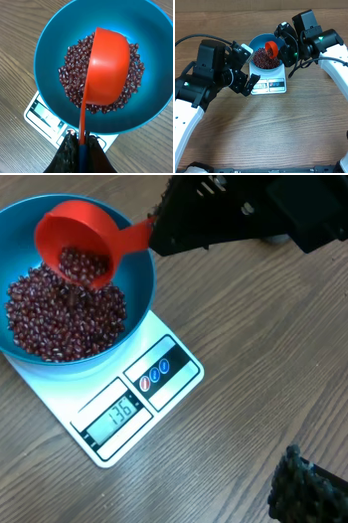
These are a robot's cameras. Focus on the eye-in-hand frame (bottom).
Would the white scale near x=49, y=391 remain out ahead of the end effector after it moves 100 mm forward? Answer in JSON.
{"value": true}
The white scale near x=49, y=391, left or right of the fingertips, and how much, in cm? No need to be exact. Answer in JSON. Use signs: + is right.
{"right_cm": -8}
